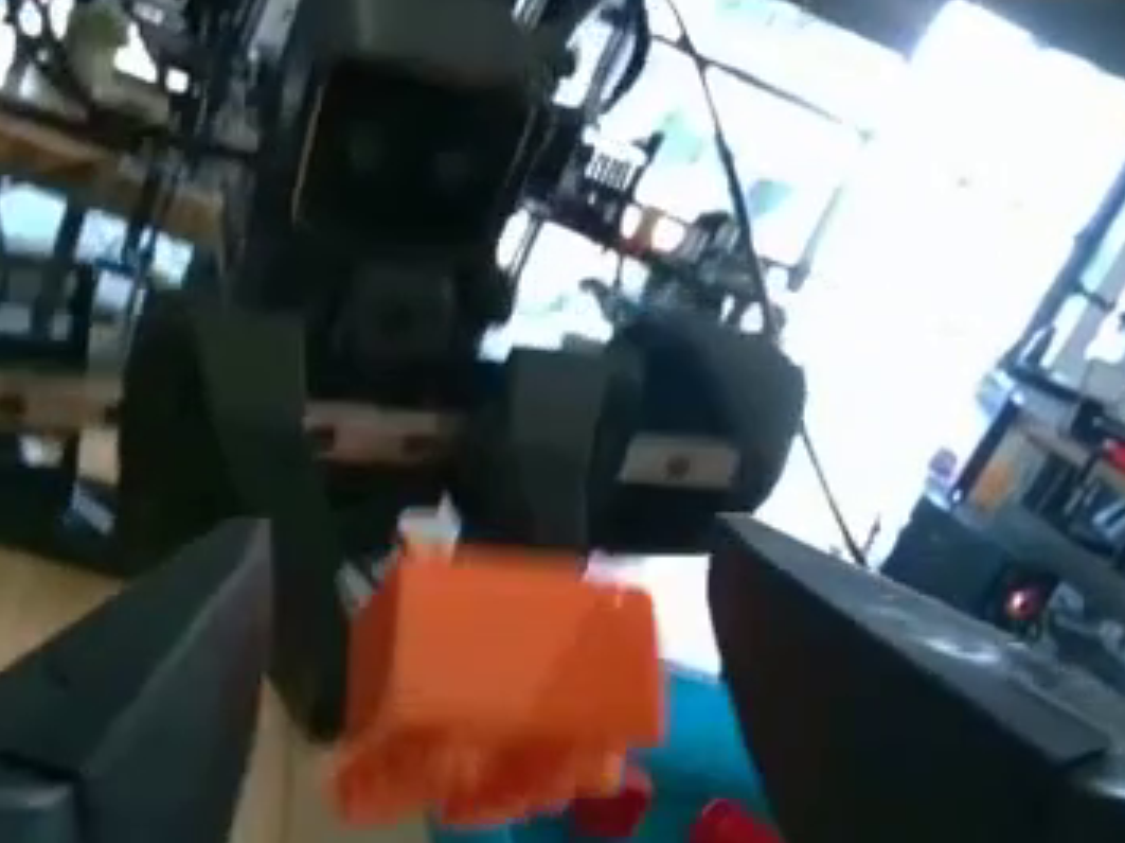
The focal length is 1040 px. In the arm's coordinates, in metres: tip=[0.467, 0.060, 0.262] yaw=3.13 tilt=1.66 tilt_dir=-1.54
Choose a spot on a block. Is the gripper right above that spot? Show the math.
Block: at (500, 675)
Spot straight below the gripper: (475, 659)
Offset right in the image ≈ 0.003 m
Offset up in the image ≈ 0.000 m
Image right, in the arm's axes = (cos(yaw), sin(yaw)) = (cos(3.13), sin(3.13)) = (-1.000, 0.012)
Image up, in the arm's axes = (-sin(yaw), cos(yaw)) = (-0.012, -1.000)
Move = offset right × image right + offset up × image up = 0.003 × (-1.000, 0.012) + 0.000 × (-0.012, -1.000) = (-0.003, 0.000) m
Target = tip + move = (0.467, 0.060) + (-0.003, 0.000) = (0.464, 0.060) m
Length of the move = √((-0.003)² + 0.000²) = 0.003 m
Lined up (within 0.02 m)? 0.003 < 0.02, so yes
